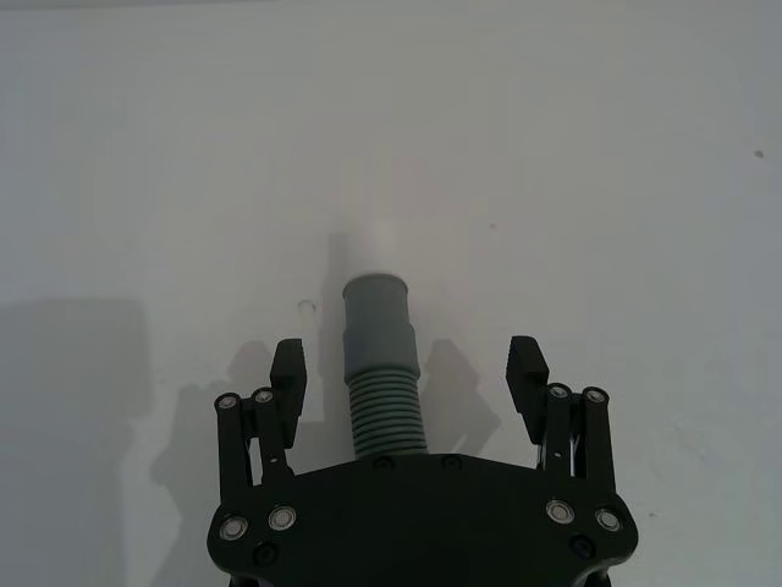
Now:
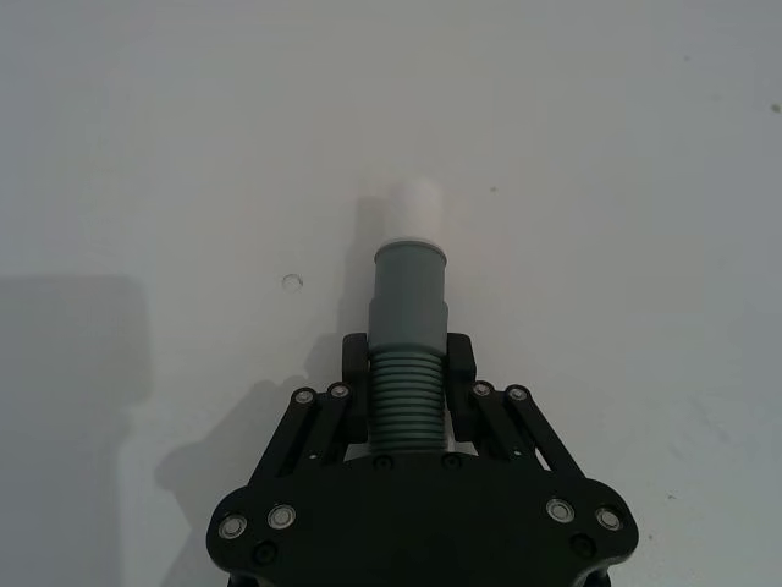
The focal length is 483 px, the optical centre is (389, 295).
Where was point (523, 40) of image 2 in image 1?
[526, 98]
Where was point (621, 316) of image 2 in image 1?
[613, 350]
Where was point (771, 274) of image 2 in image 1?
[755, 314]
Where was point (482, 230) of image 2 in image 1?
[485, 270]
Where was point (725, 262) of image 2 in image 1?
[711, 302]
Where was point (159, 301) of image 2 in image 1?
[196, 328]
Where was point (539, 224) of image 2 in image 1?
[538, 265]
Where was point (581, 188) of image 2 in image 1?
[577, 233]
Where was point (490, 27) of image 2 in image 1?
[496, 86]
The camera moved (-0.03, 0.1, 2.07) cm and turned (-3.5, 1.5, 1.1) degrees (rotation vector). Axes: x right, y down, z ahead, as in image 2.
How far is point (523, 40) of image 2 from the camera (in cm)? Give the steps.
Same point in image 1: (526, 98)
Lens distortion: small
With the camera's turn undone = (526, 98) rotated by (3.5, -1.5, -1.1) degrees = (512, 62)
Disparity in y = 62 - 40 = 22 px
Pixels from centre = 62 - 295 = -233 px
Depth = (focal length × move down - pixels from centre × move ahead) / disparity = (483 × 0.1 - (-233) × 2.07) / 22 = (48.3 - (-482.31)) / 22 = 530.61 / 22 = 24.1 cm
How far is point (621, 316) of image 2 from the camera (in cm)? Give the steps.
Same point in image 1: (613, 350)
Lens distortion: small
With the camera's turn undone = (613, 350) rotated by (3.5, -1.5, -1.1) degrees = (598, 316)
Disparity in x = 598 - 621 = -23 px
Pixels from centre = 598 - 389 = 209 px
Depth = (focal length × move right - pixels from centre × move ahead) / disparity = (483 × (-0.03) - 209 × 2.07) / (-23) = (-14.49 - 432.63) / (-23) = -447.12 / (-23) = 19.4 cm
